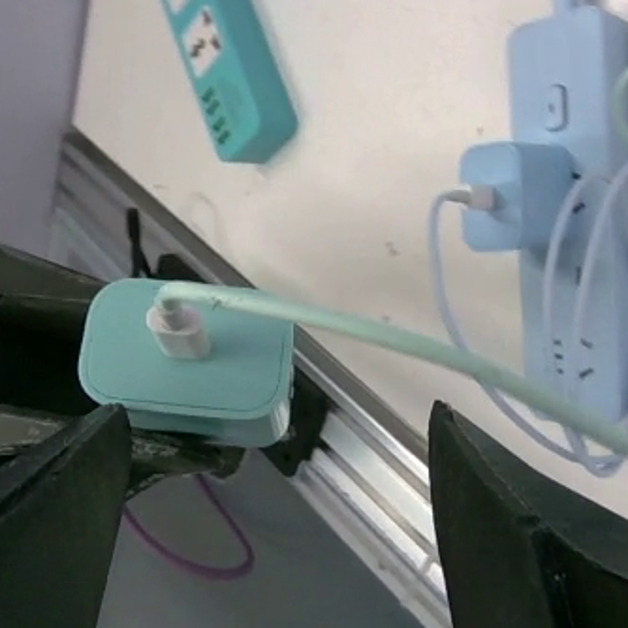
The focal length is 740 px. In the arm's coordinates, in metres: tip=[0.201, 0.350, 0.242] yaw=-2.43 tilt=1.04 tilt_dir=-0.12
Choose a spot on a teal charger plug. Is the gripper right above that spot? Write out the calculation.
Teal charger plug: at (232, 395)
Going straight down, the gripper lands at: (276, 422)
Offset right in the image ≈ -0.005 m
Offset up in the image ≈ 0.005 m
Image right, in the arm's axes = (cos(yaw), sin(yaw)) = (cos(-2.43), sin(-2.43)) = (-0.757, -0.653)
Image up, in the arm's axes = (-sin(yaw), cos(yaw)) = (0.653, -0.757)
Move = offset right × image right + offset up × image up = -0.005 × (-0.757, -0.653) + 0.005 × (0.653, -0.757) = (0.007, -0.001) m
New position = tip + move = (0.201, 0.350) + (0.007, -0.001) = (0.208, 0.349) m
Length of the move = √(0.007² + (-0.001)²) = 0.007 m
Lined up (within 0.02 m)? 0.007 < 0.02, so yes
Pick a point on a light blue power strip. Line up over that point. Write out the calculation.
Light blue power strip: at (222, 44)
Going straight down, the gripper lands at: (276, 422)
Offset right in the image ≈ -0.285 m
Offset up in the image ≈ 0.137 m
Image right, in the arm's axes = (cos(yaw), sin(yaw)) = (cos(-2.43), sin(-2.43)) = (-0.757, -0.653)
Image up, in the arm's axes = (-sin(yaw), cos(yaw)) = (0.653, -0.757)
Move = offset right × image right + offset up × image up = -0.285 × (-0.757, -0.653) + 0.137 × (0.653, -0.757) = (0.305, 0.082) m
New position = tip + move = (0.201, 0.350) + (0.305, 0.082) = (0.506, 0.432) m
Length of the move = √(0.305² + 0.082²) = 0.316 m
Lined up already (within 0.02 m)? 0.316 ≥ 0.02, so no
